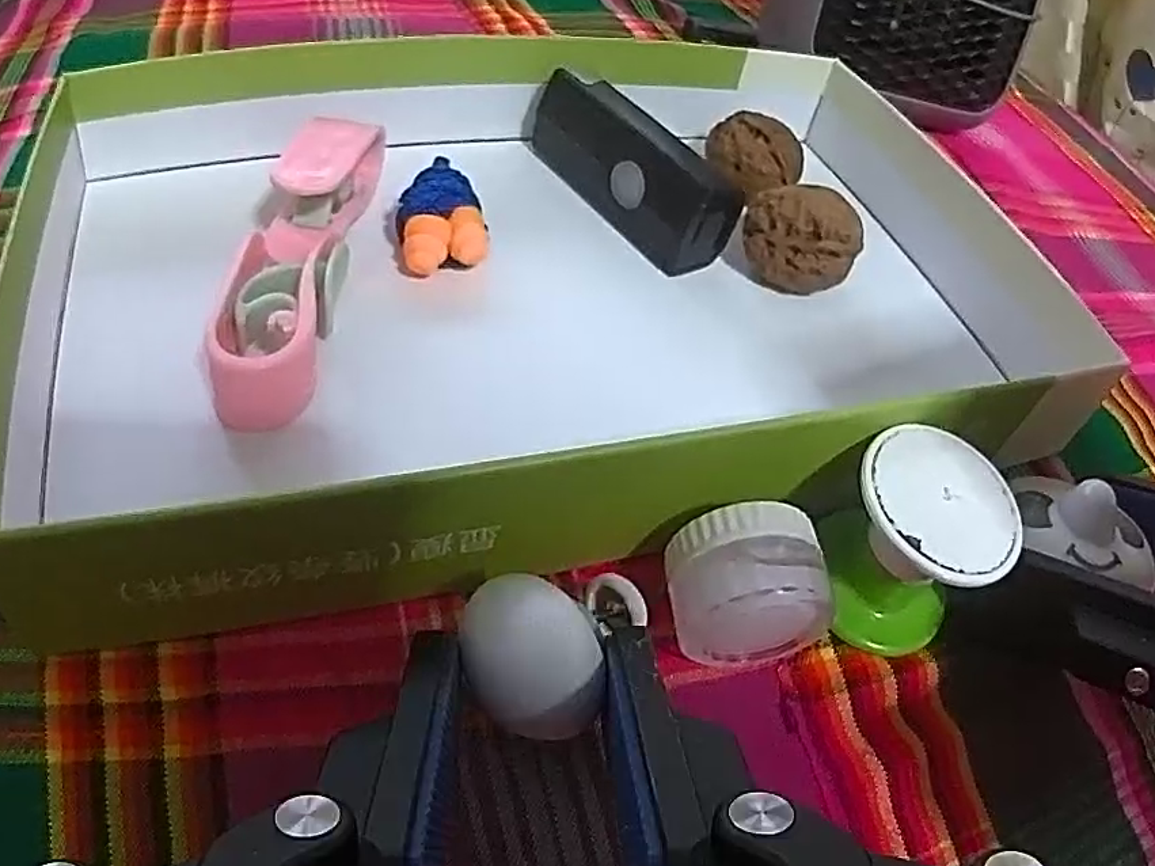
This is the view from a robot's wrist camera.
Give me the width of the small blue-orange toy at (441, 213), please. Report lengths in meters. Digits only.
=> 0.020
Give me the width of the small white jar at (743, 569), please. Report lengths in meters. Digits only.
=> 0.026
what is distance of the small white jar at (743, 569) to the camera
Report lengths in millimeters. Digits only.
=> 127
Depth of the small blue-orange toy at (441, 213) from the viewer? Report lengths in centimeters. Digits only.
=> 19.0
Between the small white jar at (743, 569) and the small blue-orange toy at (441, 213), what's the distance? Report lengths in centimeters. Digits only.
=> 11.1
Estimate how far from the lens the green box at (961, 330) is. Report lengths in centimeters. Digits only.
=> 21.5
